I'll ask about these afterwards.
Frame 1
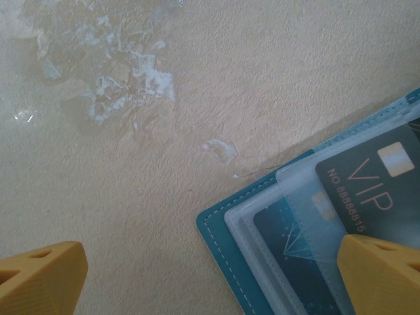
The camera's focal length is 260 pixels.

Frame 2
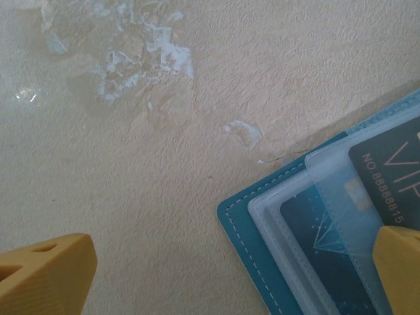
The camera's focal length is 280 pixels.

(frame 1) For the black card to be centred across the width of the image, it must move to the left.
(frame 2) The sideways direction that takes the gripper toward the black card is right.
